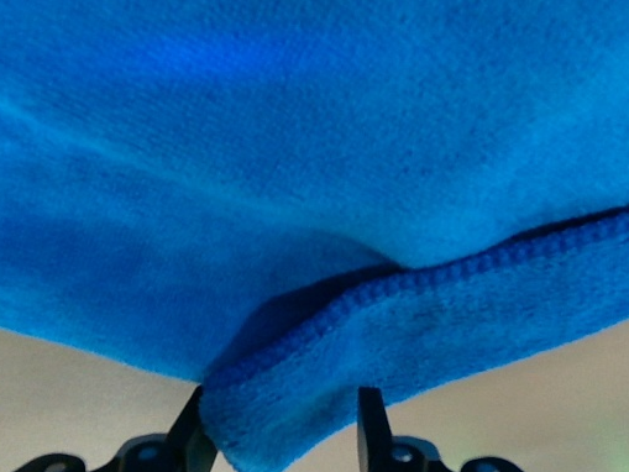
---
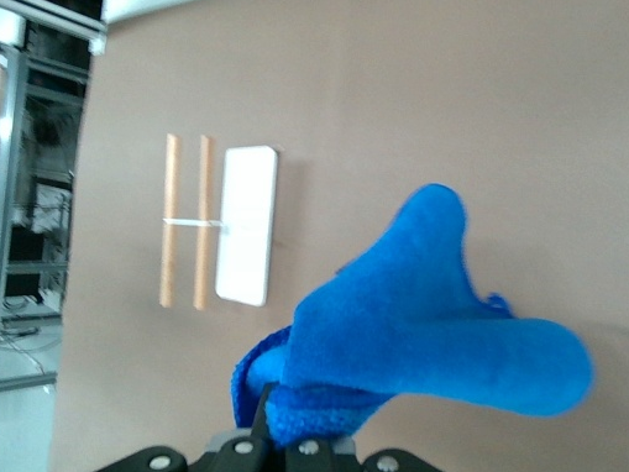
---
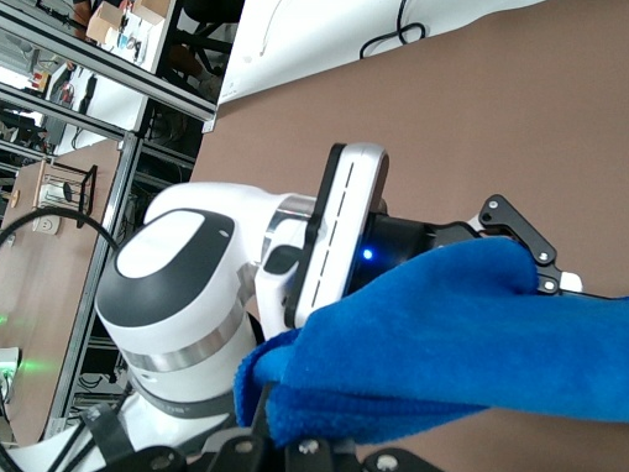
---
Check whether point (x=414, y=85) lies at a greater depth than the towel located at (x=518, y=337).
Yep.
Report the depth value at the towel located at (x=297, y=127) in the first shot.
88 millimeters.
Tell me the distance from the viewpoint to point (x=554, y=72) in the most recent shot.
527 millimeters.
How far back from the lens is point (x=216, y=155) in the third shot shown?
1127 millimeters.
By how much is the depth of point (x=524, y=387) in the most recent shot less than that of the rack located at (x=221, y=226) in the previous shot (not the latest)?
654 millimeters.
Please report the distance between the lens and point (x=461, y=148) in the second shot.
540 millimeters.
